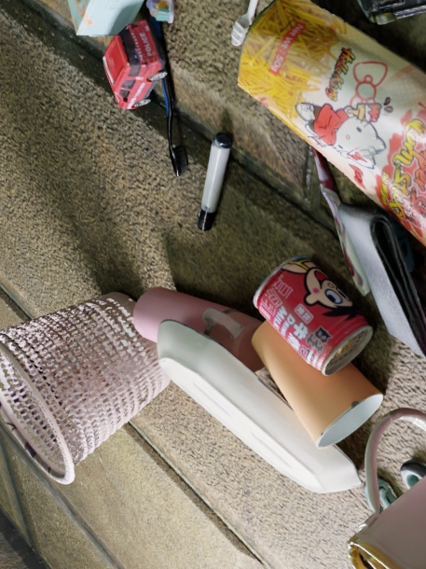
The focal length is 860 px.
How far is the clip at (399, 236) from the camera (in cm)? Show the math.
Edge pixels: (380, 209), (414, 270)
Real size across the line of sight ≈ 5.6 cm
Size in pixels = √((414 - 380)² + (270 - 209)²) = 70 px
Depth = focal length × real size / size in pixels = 860 × 5.6 / 70 = 68.8 cm
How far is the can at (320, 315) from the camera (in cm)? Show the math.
Edge pixels: (272, 271), (355, 358)
Real size across the line of sight ≈ 10.6 cm
Size in pixels = √((355 - 272)² + (358 - 271)²) = 120 px
Depth = focal length × real size / size in pixels = 860 × 10.6 / 120 = 76.0 cm
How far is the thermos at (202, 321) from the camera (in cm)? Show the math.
Edge pixels: (133, 322), (261, 359)
Real size across the line of sight ≈ 14.7 cm
Size in pixels = √((261 - 133)² + (359 - 322)²) = 133 px
Depth = focal length × real size / size in pixels = 860 × 14.7 / 133 = 95.1 cm
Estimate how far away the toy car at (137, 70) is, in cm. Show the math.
Edge pixels: (121, 30), (148, 101)
Real size across the line of sight ≈ 7.2 cm
Size in pixels = √((148 - 121)² + (101 - 30)²) = 76 px
Depth = focal length × real size / size in pixels = 860 × 7.2 / 76 = 81.5 cm
